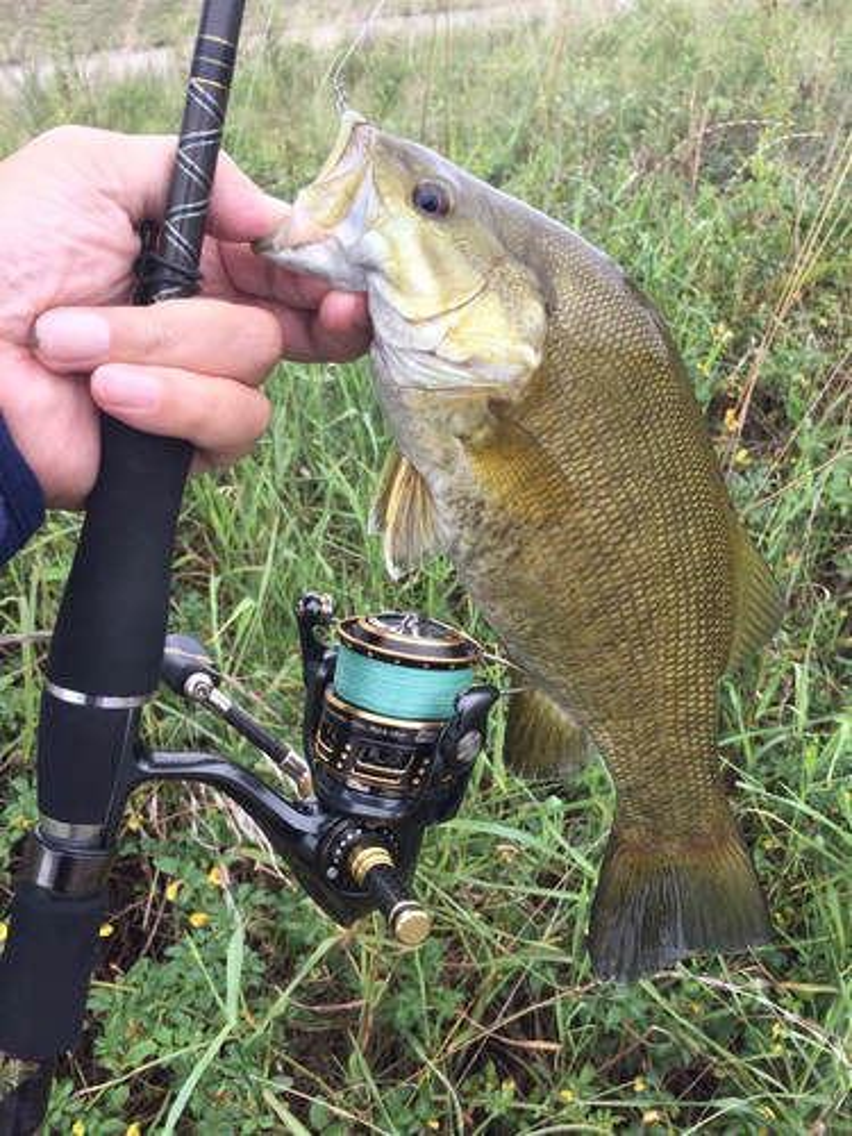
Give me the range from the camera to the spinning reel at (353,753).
~47.0 centimetres.

